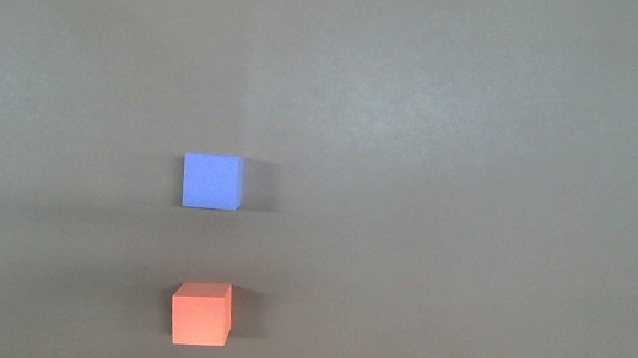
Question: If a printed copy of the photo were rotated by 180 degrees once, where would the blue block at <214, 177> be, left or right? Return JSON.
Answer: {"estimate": "right"}

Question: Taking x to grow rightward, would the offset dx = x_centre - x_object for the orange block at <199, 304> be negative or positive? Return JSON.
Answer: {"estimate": "positive"}

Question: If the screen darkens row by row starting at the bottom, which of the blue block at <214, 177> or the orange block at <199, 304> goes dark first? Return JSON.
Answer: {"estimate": "the orange block"}

